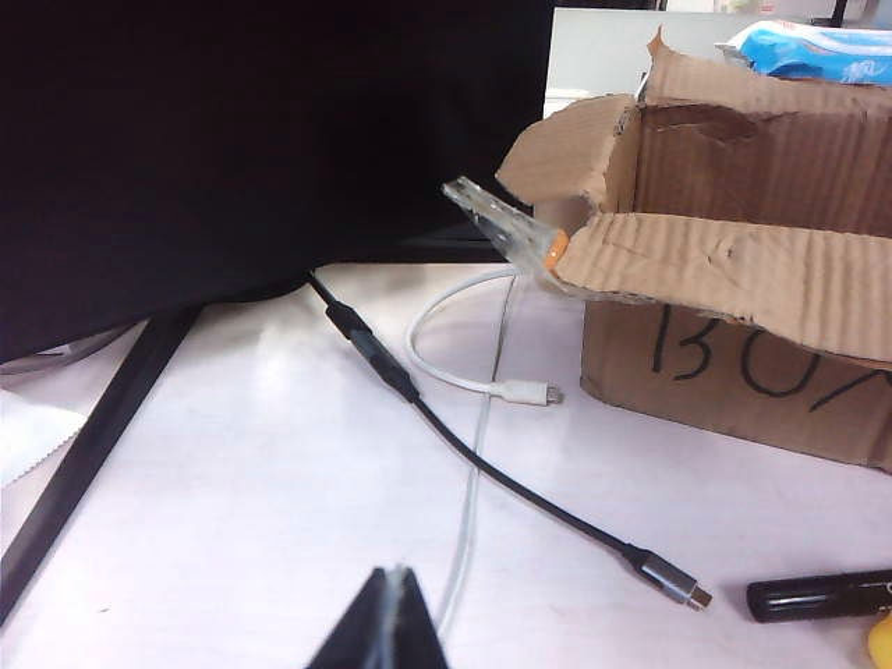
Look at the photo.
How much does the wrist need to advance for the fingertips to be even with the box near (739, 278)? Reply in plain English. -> Along the gripper's pointing direction, the box near (739, 278) lies ahead of the fingertips by 15.1 cm.
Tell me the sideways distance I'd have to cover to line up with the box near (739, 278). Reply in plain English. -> Taken left-right from the claw, the box near (739, 278) is located 11.1 cm right.
